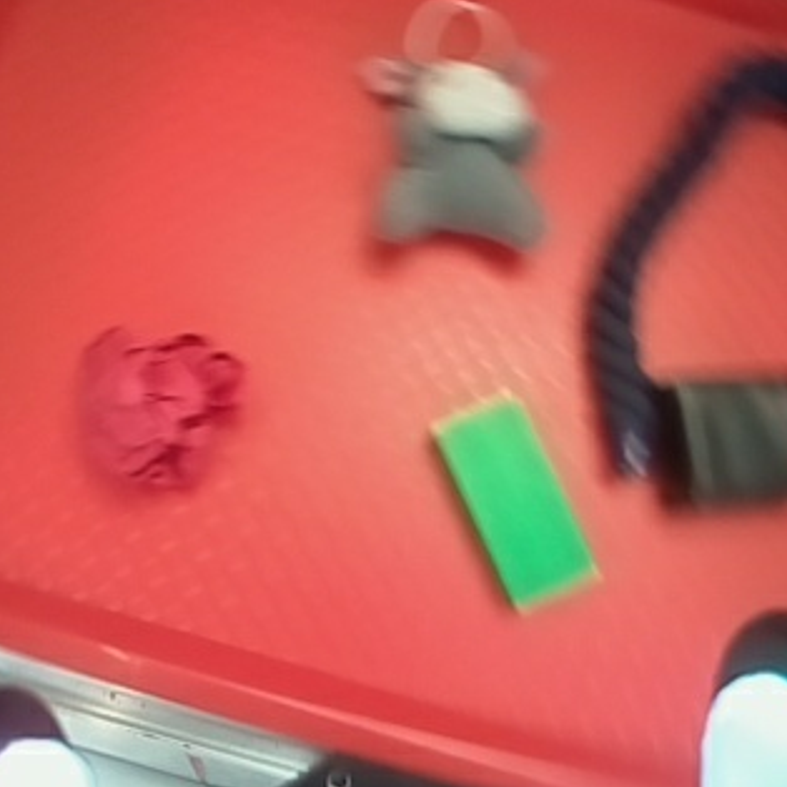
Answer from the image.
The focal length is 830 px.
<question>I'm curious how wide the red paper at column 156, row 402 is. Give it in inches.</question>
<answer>Approximately 2.0 in.</answer>
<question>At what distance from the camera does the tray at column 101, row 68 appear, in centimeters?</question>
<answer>Approximately 28.9 cm.</answer>
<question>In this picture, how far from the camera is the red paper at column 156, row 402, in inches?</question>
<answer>Approximately 10.1 in.</answer>
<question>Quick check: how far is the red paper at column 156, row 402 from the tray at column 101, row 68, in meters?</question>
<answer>Approximately 0.127 m.</answer>
